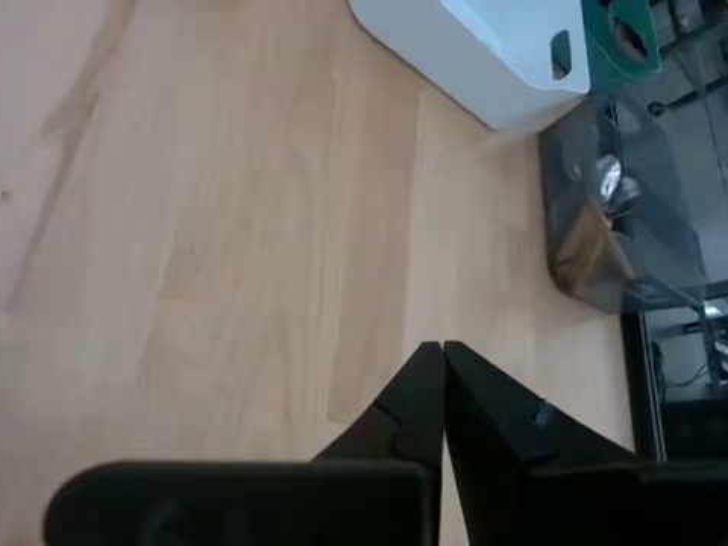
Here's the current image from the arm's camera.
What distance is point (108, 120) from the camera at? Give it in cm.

About 22.1 cm from the camera.

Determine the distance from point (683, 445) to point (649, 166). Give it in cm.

Approximately 216.5 cm.

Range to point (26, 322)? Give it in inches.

It's roughly 7.2 in from the lens.

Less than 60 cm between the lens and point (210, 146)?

Yes

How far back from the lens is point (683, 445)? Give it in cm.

Roughly 212.1 cm.

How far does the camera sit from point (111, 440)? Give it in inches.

Around 7.5 in.

